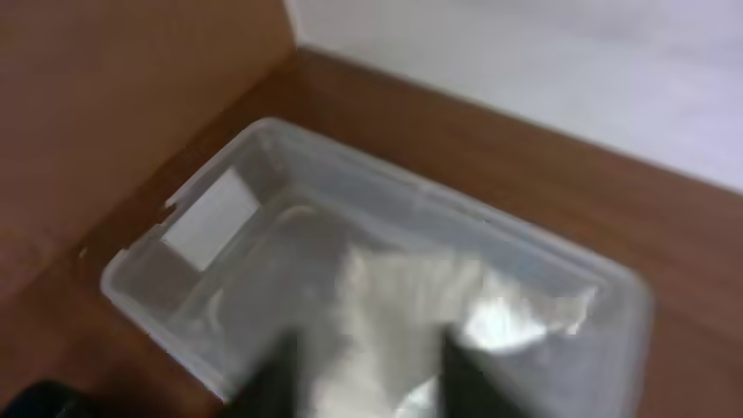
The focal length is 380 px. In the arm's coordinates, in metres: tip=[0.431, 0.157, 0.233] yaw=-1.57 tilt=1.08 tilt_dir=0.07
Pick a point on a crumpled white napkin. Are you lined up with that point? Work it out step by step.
Crumpled white napkin: at (399, 295)
Where the gripper would land if it went straight down: below the image
Gap right in the image ~ -0.001 m
Gap up in the image ~ 0.109 m
Image right, in the arm's axes = (cos(yaw), sin(yaw)) = (cos(-1.57), sin(-1.57)) = (0.001, -1.000)
Image up, in the arm's axes = (-sin(yaw), cos(yaw)) = (1.000, 0.001)
Move = gap right * image right + gap up * image up = -0.001 * (0.001, -1.000) + 0.109 * (1.000, 0.001) = (0.109, 0.001) m
New position = tip + move = (0.431, 0.157) + (0.109, 0.001) = (0.540, 0.158) m
Distance to move = sqrt(0.109**2 + 0.001**2) = 0.109 m
Lined up (within 0.02 m)? 0.109 >= 0.02, so no
